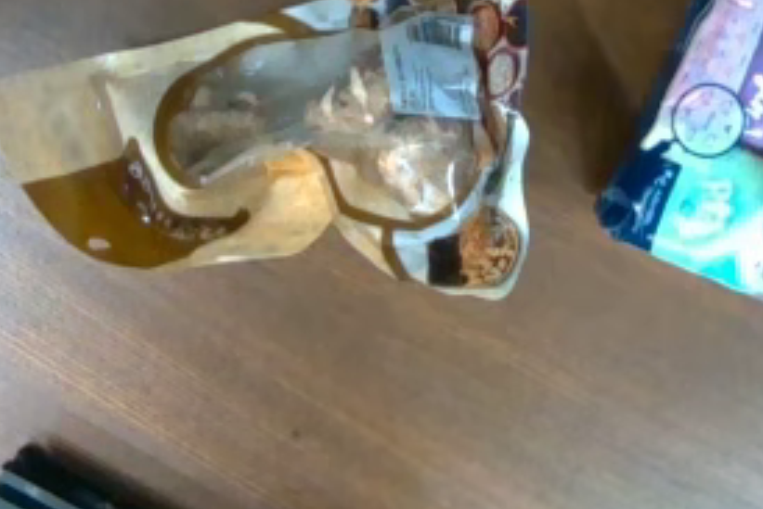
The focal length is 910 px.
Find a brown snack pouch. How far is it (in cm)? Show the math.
Position in the image: (318, 115)
Endpoints: (65, 237), (522, 114)
Size in pixels = √((522 - 65)² + (237 - 114)²) = 473 px
Real size ≈ 17.8 cm
Depth = focal length · real size / size in pixels = 910 · 17.8 / 473 = 34.2 cm
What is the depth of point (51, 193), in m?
0.346
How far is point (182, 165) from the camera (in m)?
0.352
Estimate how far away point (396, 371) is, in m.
0.408
